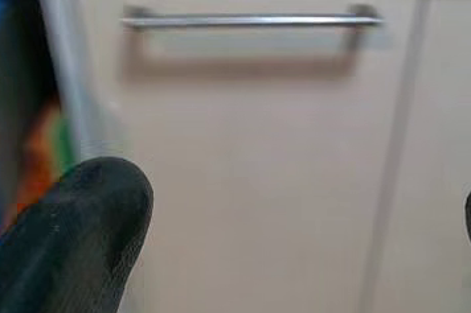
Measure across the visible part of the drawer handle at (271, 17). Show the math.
Real size: about 20.9 cm
Endpoints: (122, 18), (380, 17)
Size in the image = sqrt((380 - 122)^2 + (18 - 17)^2) = 258 px
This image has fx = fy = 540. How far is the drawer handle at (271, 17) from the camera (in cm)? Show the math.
Depth = focal length * real size / size in the image = 540 * 20.9 / 258 = 43.7 cm
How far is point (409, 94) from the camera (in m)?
0.502
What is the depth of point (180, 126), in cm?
49.0
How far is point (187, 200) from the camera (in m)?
0.541
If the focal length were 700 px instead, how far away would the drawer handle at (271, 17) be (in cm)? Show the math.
Depth = focal length * real size / size in the image = 700 * 20.9 / 258 = 56.7 cm
